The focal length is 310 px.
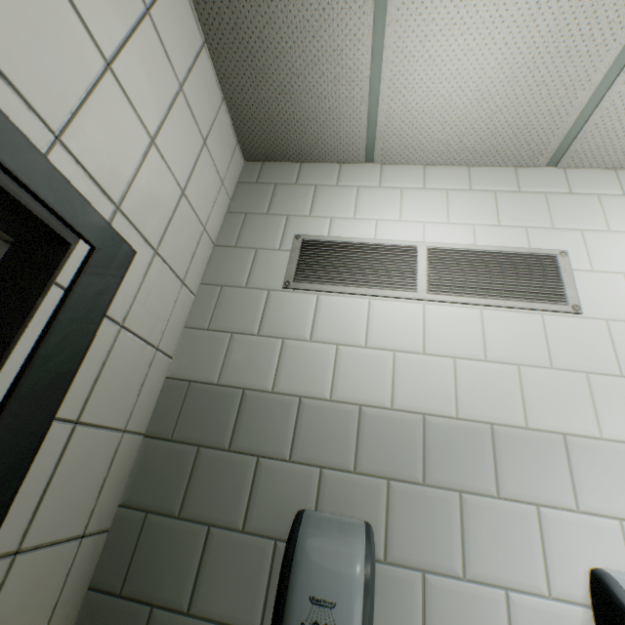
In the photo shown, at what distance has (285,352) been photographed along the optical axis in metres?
1.41

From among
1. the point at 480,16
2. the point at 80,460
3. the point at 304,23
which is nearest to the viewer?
the point at 80,460

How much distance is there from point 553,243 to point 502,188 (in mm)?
414

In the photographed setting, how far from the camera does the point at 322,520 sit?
3.44ft

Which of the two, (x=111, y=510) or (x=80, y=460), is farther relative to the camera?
(x=111, y=510)

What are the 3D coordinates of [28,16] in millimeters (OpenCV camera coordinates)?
(-675, -705, 743)

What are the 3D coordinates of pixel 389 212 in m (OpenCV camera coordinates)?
(0.42, -0.55, 1.72)

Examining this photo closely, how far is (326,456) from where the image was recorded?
120 cm

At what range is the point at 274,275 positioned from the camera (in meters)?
1.61

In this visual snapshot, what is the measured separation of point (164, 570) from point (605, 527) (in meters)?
1.50

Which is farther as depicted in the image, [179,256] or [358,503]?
[179,256]

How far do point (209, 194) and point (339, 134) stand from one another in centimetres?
81

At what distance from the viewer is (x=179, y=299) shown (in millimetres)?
1461

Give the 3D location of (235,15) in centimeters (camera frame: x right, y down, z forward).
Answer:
(-33, -130, 136)

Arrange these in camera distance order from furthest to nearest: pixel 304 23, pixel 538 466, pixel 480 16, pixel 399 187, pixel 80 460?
pixel 399 187
pixel 304 23
pixel 480 16
pixel 538 466
pixel 80 460

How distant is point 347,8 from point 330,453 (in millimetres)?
1799

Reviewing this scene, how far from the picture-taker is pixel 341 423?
1.25 metres

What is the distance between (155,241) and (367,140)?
1.29 metres

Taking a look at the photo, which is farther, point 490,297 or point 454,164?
point 454,164

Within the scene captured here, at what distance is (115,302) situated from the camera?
1.09m

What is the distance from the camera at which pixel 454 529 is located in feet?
3.49

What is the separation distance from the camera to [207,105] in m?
1.54

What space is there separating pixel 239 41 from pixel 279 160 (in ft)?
2.06
